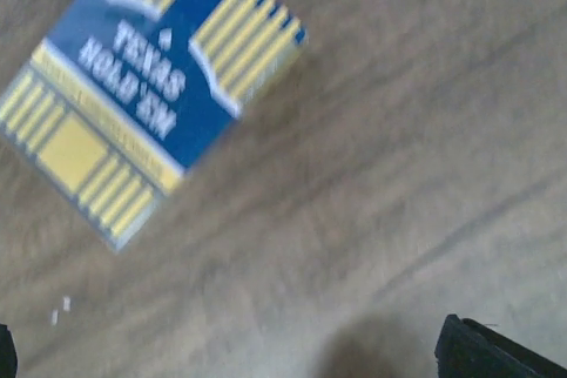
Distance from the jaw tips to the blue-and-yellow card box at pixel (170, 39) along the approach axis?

7 cm

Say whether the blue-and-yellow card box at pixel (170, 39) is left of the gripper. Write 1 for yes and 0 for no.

1

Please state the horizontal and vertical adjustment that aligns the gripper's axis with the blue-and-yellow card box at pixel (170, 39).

2 cm left / 5 cm up

